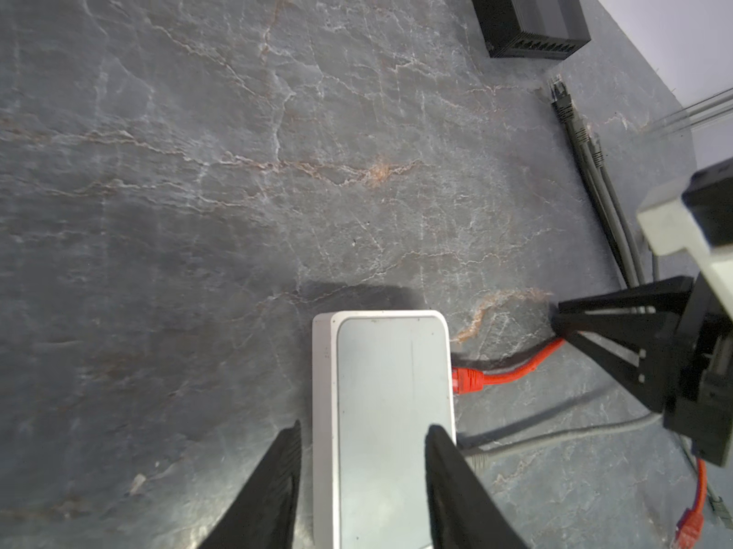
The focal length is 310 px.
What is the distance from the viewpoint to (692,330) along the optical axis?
7.31 inches

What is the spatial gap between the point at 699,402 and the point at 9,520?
0.30 meters

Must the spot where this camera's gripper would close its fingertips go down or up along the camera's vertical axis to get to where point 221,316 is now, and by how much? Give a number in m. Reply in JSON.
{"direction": "up", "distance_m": 0.033}

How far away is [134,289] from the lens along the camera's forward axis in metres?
0.12

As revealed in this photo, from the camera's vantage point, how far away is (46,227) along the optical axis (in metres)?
0.10

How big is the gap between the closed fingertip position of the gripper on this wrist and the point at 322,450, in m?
0.05

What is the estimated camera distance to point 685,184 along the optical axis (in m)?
0.16

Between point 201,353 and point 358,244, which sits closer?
point 201,353

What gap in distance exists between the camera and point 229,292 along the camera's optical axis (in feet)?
0.44

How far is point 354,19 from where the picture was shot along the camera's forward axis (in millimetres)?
191

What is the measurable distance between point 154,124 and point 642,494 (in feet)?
1.54

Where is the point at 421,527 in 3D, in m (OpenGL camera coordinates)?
(0.024, -0.107, -0.142)

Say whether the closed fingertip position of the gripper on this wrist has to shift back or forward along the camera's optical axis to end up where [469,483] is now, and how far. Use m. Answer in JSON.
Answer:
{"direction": "back", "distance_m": 0.024}

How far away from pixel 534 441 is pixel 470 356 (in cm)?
8.5

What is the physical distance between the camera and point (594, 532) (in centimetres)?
25.5

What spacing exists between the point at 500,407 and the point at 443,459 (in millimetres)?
159

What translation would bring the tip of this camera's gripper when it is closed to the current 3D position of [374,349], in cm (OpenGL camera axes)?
(0.7, 1.9, -4.3)

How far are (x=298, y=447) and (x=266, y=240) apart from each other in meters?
0.09

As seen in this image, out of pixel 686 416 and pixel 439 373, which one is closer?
pixel 439 373

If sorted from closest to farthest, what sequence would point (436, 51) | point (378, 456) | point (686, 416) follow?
point (378, 456) < point (686, 416) < point (436, 51)

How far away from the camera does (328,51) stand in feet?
0.58

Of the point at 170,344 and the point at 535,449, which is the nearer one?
the point at 170,344

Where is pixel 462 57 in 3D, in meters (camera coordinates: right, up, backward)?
(0.076, 0.161, -0.246)

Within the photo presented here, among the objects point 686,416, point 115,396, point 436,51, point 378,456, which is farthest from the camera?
point 436,51

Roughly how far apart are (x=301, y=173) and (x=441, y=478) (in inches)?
5.36

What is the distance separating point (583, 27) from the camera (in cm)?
31.1

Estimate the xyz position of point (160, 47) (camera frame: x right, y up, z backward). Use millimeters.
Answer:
(-90, 93, -131)
